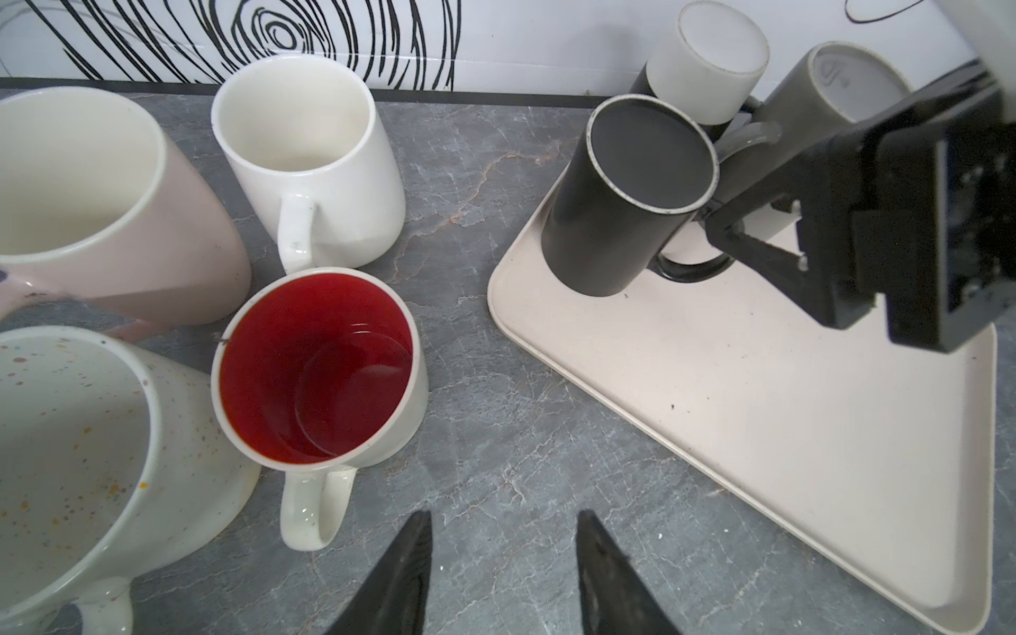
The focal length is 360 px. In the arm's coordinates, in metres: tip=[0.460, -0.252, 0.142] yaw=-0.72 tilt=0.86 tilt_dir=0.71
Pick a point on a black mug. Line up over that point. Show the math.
Black mug: pixel (640, 179)
Going straight down, the gripper lands at: (466, 499)
Gap right in the image ≈ 0.081 m
Gap up in the image ≈ 0.151 m
Image right, in the arm's axes = (cos(yaw), sin(yaw)) = (cos(-0.72), sin(-0.72)) = (0.752, -0.659)
Image up, in the arm's axes = (-sin(yaw), cos(yaw)) = (0.659, 0.752)
Move = gap right × image right + gap up × image up = 0.081 × (0.752, -0.659) + 0.151 × (0.659, 0.752) = (0.160, 0.060) m
Goal = tip + move = (0.460, -0.252) + (0.160, 0.060) = (0.620, -0.192) m
Distance to move = √(0.160² + 0.060²) = 0.171 m
Lined up before moving (within 0.02 m)? 0.171 ≥ 0.02, so no
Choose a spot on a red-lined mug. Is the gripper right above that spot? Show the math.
Red-lined mug: pixel (319, 371)
Going straight down, the gripper lands at: (466, 499)
Gap right in the image ≈ -0.095 m
Gap up in the image ≈ 0.069 m
Image right, in the arm's axes = (cos(yaw), sin(yaw)) = (cos(-0.72), sin(-0.72)) = (0.752, -0.659)
Image up, in the arm's axes = (-sin(yaw), cos(yaw)) = (0.659, 0.752)
Move = gap right × image right + gap up × image up = -0.095 × (0.752, -0.659) + 0.069 × (0.659, 0.752) = (-0.026, 0.114) m
Goal = tip + move = (0.460, -0.252) + (-0.026, 0.114) = (0.434, -0.138) m
Distance to move = √((-0.026)² + 0.114²) = 0.117 m
Lined up (within 0.02 m)? 0.117 ≥ 0.02, so no
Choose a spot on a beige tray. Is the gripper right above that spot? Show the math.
Beige tray: pixel (841, 426)
Going straight down, the gripper lands at: (466, 499)
Gap right in the image ≈ 0.279 m
Gap up in the image ≈ 0.043 m
Image right, in the arm's axes = (cos(yaw), sin(yaw)) = (cos(-0.72), sin(-0.72)) = (0.752, -0.659)
Image up, in the arm's axes = (-sin(yaw), cos(yaw)) = (0.659, 0.752)
Move = gap right × image right + gap up × image up = 0.279 × (0.752, -0.659) + 0.043 × (0.659, 0.752) = (0.238, -0.152) m
Goal = tip + move = (0.460, -0.252) + (0.238, -0.152) = (0.698, -0.404) m
Distance to move = √(0.238² + (-0.152)²) = 0.282 m
Lined up (within 0.02 m)? 0.282 ≥ 0.02, so no
